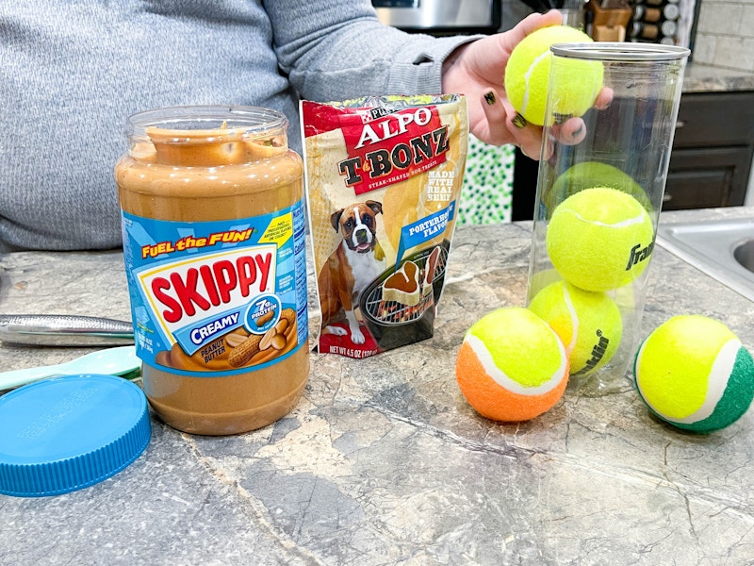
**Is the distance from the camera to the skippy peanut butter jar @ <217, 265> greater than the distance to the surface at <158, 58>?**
No

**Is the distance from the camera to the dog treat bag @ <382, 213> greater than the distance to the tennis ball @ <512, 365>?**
Yes

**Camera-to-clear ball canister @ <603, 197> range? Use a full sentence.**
The camera sees the clear ball canister @ <603, 197> at a depth of 60 centimeters.

